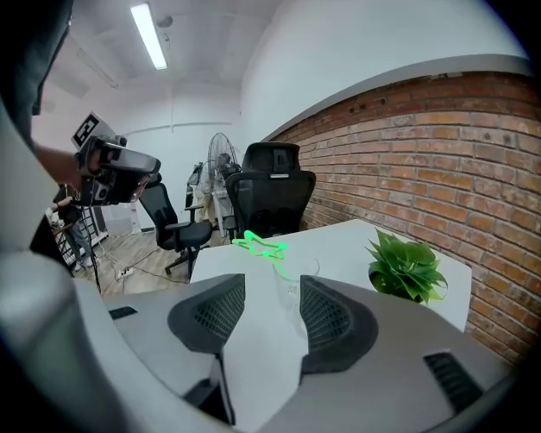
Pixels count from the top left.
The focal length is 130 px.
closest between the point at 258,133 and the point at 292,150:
the point at 292,150
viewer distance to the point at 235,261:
38.6 centimetres
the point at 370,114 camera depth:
46.1 centimetres
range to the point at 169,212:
126.7 centimetres
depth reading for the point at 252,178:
63.9 centimetres
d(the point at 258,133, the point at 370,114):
149.0 centimetres
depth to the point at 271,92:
109.2 centimetres
